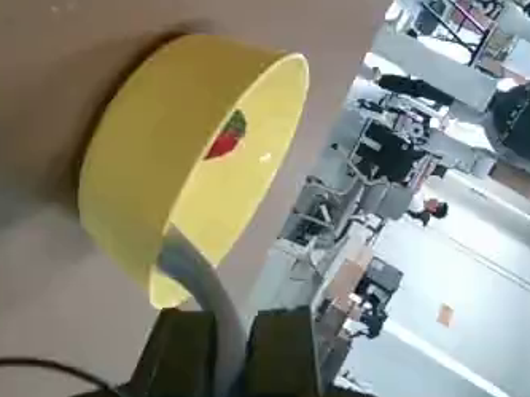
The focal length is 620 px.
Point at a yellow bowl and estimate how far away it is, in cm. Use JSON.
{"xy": [188, 161], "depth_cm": 20.1}
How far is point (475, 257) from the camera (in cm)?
657.2
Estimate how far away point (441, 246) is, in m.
6.615
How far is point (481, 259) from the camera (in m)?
6.564
